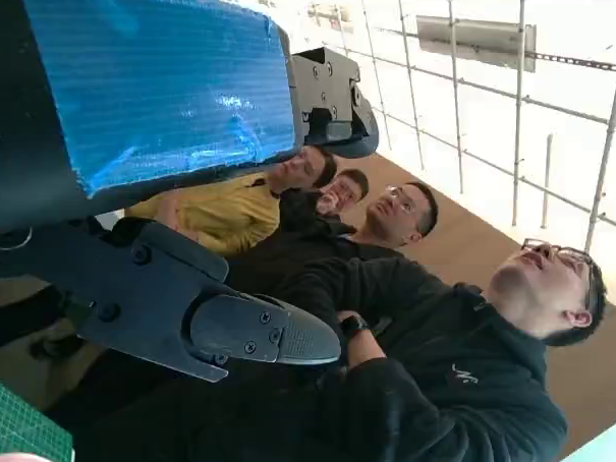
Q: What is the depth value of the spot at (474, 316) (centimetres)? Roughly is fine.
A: 75 centimetres
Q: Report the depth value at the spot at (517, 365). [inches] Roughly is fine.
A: 26 inches
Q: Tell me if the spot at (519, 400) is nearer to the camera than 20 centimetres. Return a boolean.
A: False
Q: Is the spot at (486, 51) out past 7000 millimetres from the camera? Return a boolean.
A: False
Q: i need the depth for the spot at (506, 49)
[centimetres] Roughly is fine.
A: 281 centimetres
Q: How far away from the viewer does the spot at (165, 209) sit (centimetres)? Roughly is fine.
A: 115 centimetres
